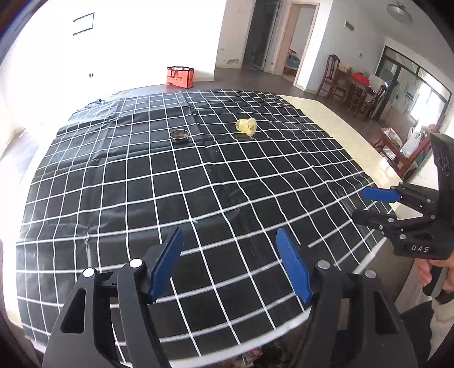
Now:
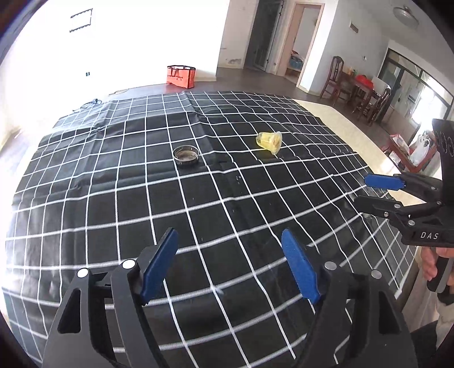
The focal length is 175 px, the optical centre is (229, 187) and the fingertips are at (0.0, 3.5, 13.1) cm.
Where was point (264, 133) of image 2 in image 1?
[242, 120]
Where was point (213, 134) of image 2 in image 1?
[201, 122]
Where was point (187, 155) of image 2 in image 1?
[180, 136]
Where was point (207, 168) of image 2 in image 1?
[194, 144]
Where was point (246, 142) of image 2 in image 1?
[227, 127]
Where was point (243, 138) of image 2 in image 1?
[225, 125]
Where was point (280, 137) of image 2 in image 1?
[254, 123]
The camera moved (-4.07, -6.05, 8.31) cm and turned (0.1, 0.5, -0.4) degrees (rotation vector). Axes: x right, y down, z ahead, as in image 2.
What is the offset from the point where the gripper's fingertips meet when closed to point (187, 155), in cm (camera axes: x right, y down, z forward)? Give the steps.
Match in image 1: (180, 136)
Lens distortion: too large to triangulate
Depth by eye ≈ 28.0 cm
Right of the camera ≈ -7.0 cm
Down from the camera ≈ -5.2 cm
From the fingertips = (right, down, depth) − fingertips = (-7.0, -5.2, 28.0) − (0.0, 3.5, 13.1) = (-7.0, -8.7, 14.9) cm
Would closing now pinch that exact spot? no
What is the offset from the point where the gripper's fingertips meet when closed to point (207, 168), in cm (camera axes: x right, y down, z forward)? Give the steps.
Match in image 1: (194, 144)
Lens distortion: too large to triangulate
Depth by eye ≈ 27.0 cm
Right of the camera = (x − centre x) × depth / focal length = (207 − 229) × 27.0 / 175 = -3.4 cm
Down from the camera = (y − centre y) × depth / focal length = (168 − 187) × 27.0 / 175 = -2.9 cm
From the fingertips = (right, down, depth) − fingertips = (-3.4, -2.9, 27.0) − (0.0, 3.5, 13.1) = (-3.4, -6.4, 13.9) cm
Would closing now pinch that exact spot? no
